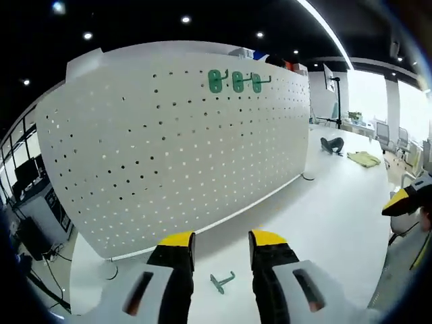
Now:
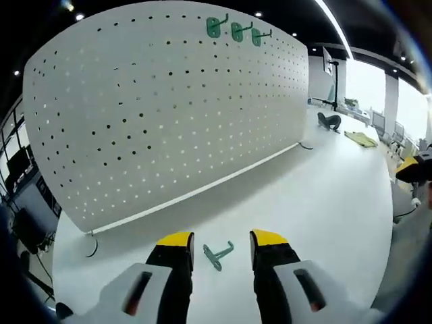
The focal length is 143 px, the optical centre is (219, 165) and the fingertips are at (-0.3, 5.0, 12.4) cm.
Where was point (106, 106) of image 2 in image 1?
[119, 148]
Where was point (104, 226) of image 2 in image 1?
[123, 255]
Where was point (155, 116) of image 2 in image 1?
[165, 159]
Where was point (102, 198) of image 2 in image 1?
[118, 226]
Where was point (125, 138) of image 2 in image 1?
[138, 178]
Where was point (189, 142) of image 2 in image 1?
[196, 180]
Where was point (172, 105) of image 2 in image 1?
[179, 149]
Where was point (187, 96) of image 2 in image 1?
[193, 141]
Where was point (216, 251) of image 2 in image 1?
[220, 279]
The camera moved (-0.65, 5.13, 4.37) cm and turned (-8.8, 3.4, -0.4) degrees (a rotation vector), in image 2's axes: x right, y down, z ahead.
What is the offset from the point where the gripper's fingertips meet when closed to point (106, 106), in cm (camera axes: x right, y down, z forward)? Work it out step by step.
Match in image 1: (119, 148)
Lens distortion: too large to triangulate
Depth by eye ≈ 13.5 cm
Right of the camera ≈ -15.2 cm
Down from the camera ≈ -8.0 cm
Offset = (right, down, depth) - fingertips = (-15.2, -8.0, 13.5) - (-0.3, 5.0, 12.4) = (-14.9, -13.0, 1.1) cm
Between the fingers? no
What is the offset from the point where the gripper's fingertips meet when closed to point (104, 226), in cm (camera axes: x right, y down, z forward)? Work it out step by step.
Match in image 1: (123, 255)
Lens distortion: too large to triangulate
Depth by eye ≈ 19.7 cm
Right of the camera ≈ -23.1 cm
Down from the camera ≈ 12.3 cm
Offset = (right, down, depth) - fingertips = (-23.1, 12.3, 19.7) - (-0.3, 5.0, 12.4) = (-22.8, 7.3, 7.3) cm
Between the fingers? no
